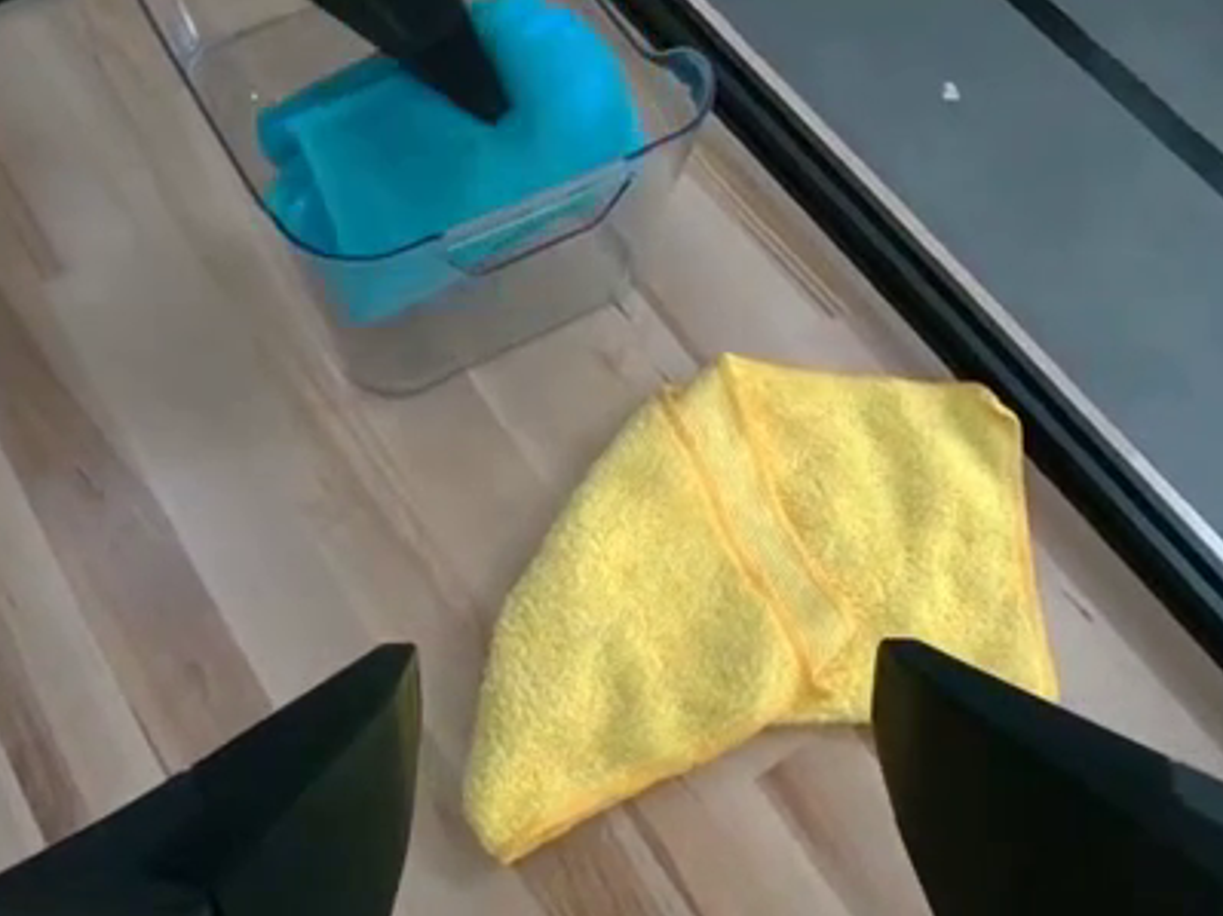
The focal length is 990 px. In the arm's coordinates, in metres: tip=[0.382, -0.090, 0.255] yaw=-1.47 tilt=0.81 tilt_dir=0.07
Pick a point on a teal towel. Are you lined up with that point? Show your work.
Teal towel: pixel (400, 170)
Spot straight below the gripper: (577, 896)
Gap right in the image ≈ -0.070 m
Gap up in the image ≈ 0.253 m
Image right, in the arm's axes = (cos(yaw), sin(yaw)) = (cos(-1.47), sin(-1.47)) = (0.101, -0.995)
Image up, in the arm's axes = (-sin(yaw), cos(yaw)) = (0.995, 0.101)
Move = gap right · image right + gap up · image up = -0.070 · (0.101, -0.995) + 0.253 · (0.995, 0.101) = (0.245, 0.095) m
Target = tip + move = (0.382, -0.090) + (0.245, 0.095) = (0.627, 0.005) m
Distance to move = √(0.245² + 0.095²) = 0.263 m
Lined up (within 0.02 m)? 0.263 ≥ 0.02, so no
